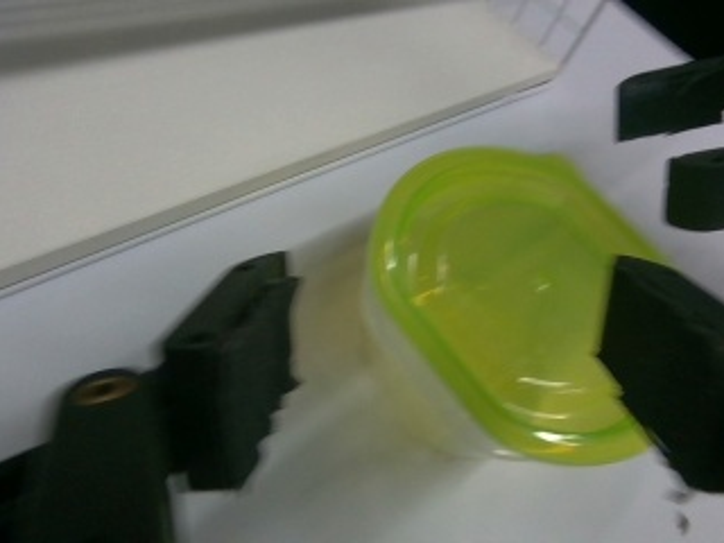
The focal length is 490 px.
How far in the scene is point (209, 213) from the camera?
0.644ft

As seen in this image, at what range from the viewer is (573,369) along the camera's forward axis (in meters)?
0.132

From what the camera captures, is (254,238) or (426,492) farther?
(254,238)

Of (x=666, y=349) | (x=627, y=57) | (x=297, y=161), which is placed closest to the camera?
(x=666, y=349)

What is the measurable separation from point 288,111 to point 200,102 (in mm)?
36

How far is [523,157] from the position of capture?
164mm

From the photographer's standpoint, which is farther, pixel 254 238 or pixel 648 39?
pixel 648 39

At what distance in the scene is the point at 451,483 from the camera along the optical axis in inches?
6.46

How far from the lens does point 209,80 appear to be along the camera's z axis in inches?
8.55

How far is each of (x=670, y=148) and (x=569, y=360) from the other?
27.1 cm

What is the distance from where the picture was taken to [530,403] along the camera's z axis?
12.6cm

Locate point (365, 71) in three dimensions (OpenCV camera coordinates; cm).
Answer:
(0.2, -10.2, 25.2)

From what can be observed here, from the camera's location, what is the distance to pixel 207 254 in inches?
7.40

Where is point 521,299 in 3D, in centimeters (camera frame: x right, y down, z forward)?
(4.9, 0.9, 14.6)

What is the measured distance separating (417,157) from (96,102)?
14.0 cm

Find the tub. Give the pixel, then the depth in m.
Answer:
(489,297), 0.145 m

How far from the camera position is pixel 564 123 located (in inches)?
11.90

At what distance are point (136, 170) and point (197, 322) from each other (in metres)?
0.130
